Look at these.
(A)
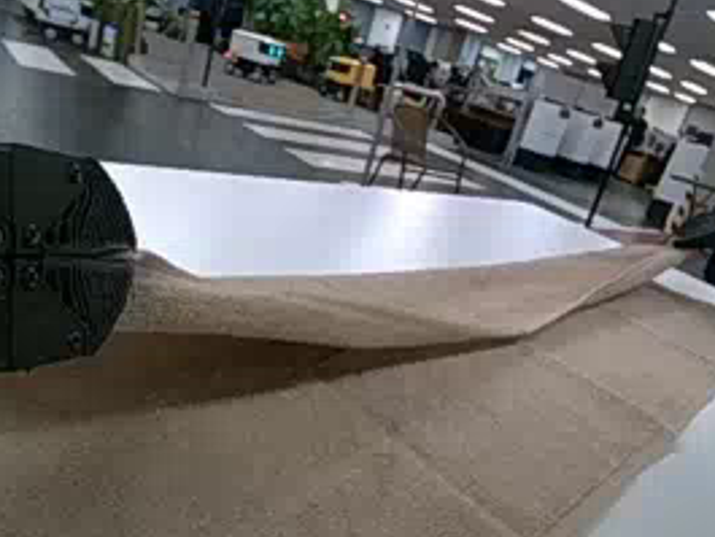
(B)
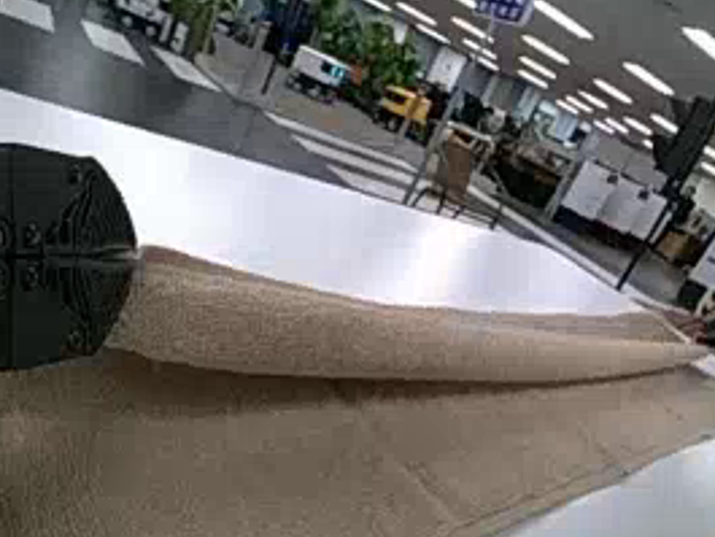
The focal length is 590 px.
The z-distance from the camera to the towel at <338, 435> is 1 ft.
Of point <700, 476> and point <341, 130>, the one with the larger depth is point <341, 130>.
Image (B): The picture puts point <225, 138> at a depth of 15 ft.
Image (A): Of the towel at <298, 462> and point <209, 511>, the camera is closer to point <209, 511>.
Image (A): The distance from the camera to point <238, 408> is 1 ft.
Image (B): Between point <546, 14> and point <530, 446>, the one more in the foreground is point <530, 446>.
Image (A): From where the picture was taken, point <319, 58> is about 22 ft away.
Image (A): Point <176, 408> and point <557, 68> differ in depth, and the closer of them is point <176, 408>.
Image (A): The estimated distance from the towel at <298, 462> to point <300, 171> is 14 ft.
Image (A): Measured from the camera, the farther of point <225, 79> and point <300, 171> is point <225, 79>.
